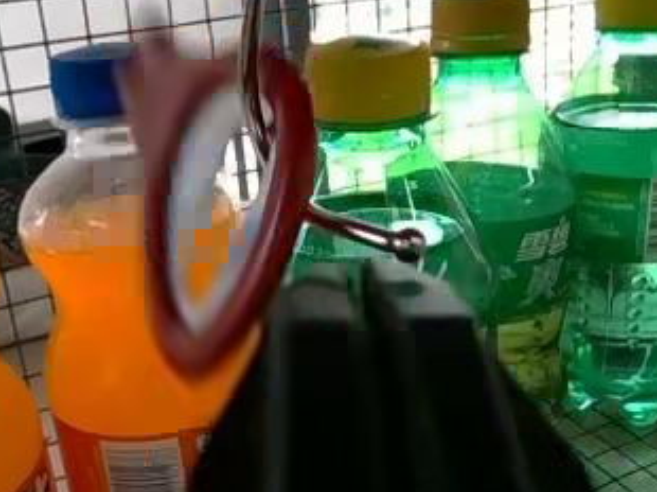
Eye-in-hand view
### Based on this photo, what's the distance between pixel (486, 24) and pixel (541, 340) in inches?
4.0 inches

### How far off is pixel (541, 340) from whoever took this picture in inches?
11.0 inches

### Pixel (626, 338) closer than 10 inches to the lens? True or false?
False

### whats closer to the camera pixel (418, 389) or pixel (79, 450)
Pixel (418, 389)

